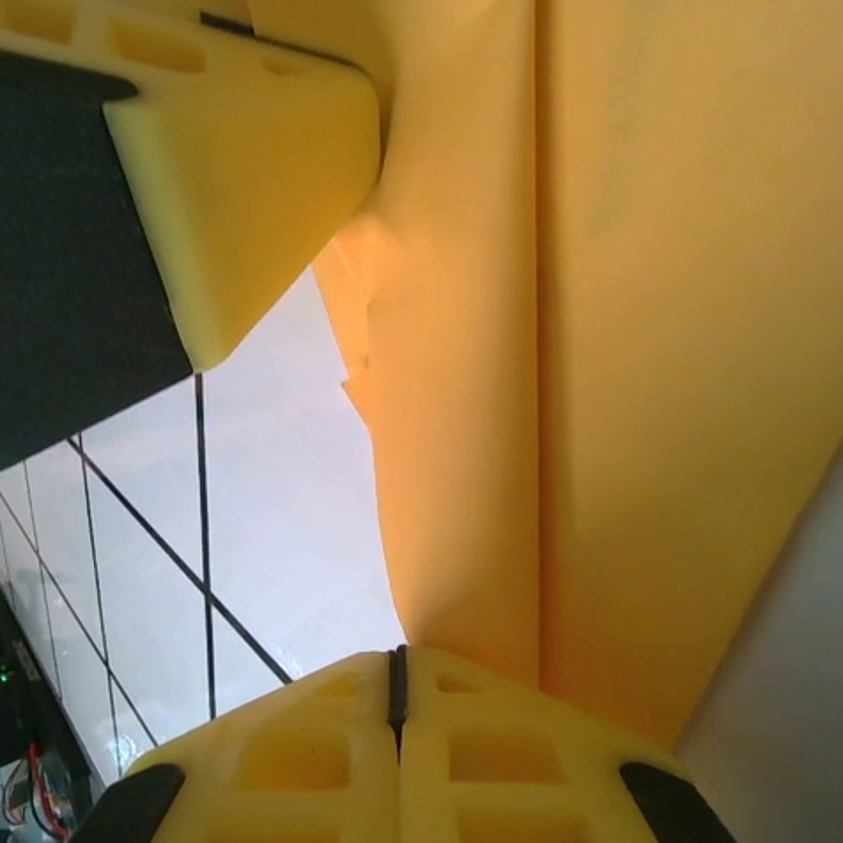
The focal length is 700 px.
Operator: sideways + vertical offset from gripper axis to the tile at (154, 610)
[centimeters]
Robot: 7.7 cm to the left / 8.0 cm down
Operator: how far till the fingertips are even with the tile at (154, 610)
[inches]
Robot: 4.3 in
